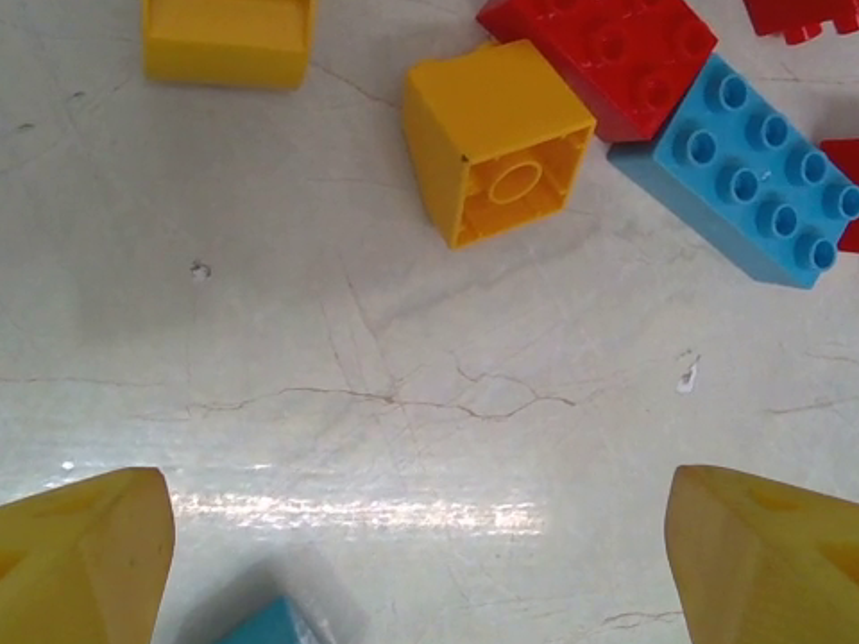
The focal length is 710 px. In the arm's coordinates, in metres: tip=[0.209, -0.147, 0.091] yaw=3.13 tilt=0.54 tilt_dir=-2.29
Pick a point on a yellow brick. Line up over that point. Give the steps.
Yellow brick: pixel (500, 131)
Going straight down, the gripper lands at: (298, 376)
Offset right in the image: about 0.035 m
Offset up in the image: about 0.054 m
Image right, in the arm's axes = (cos(yaw), sin(yaw)) = (cos(3.13), sin(3.13)) = (-1.000, 0.012)
Image up, in the arm's axes = (-sin(yaw), cos(yaw)) = (-0.012, -1.000)
Move = offset right * image right + offset up * image up = 0.035 * (-1.000, 0.012) + 0.054 * (-0.012, -1.000) = (-0.036, -0.054) m
Target = tip + move = (0.209, -0.147) + (-0.036, -0.054) = (0.173, -0.201) m
Distance to move = sqrt((-0.036)^2 + (-0.054)^2) = 0.065 m
Lined up before the move (within 0.02 m)? 0.065 >= 0.02, so no
